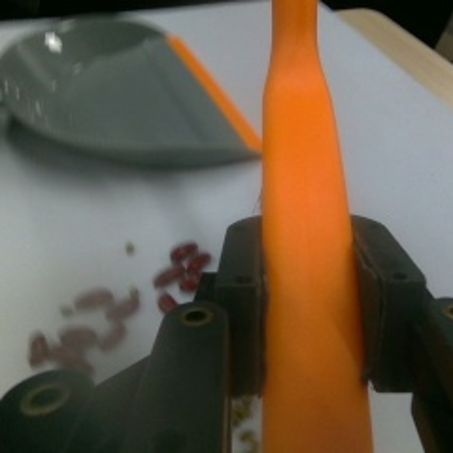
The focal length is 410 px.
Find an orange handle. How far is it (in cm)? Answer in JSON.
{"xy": [314, 389], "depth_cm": 7.7}
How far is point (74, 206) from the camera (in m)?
0.24
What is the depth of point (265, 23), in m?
0.42
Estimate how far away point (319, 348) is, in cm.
7.9
